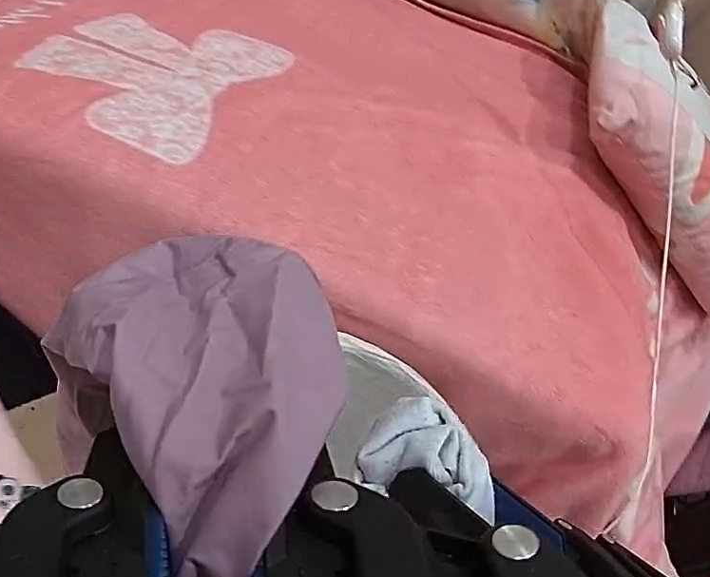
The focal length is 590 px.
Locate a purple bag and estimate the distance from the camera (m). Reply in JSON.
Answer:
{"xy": [211, 372], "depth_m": 0.103}

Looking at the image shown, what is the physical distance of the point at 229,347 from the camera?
10.7 centimetres

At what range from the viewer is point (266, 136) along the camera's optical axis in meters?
0.504

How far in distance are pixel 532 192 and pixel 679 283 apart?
1.025 ft

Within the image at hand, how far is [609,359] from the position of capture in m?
0.476

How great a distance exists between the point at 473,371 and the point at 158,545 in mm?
377

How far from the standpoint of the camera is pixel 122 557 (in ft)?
0.233

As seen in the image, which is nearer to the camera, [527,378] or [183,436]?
[183,436]

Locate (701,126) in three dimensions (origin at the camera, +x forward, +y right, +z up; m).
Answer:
(0.613, 0.442, 0.179)

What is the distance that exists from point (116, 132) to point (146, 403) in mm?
397

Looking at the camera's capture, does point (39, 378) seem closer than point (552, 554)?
No

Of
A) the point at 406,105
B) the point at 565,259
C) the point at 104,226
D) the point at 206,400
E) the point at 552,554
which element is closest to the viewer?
the point at 552,554

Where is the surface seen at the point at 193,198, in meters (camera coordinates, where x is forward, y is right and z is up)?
(0.422, -0.120, 0.067)

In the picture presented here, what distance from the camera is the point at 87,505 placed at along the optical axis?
0.245 feet

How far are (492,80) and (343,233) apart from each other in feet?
1.419

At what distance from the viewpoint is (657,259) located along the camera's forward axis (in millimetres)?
716

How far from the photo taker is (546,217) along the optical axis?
0.575 meters

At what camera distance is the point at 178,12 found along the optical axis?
0.615 metres
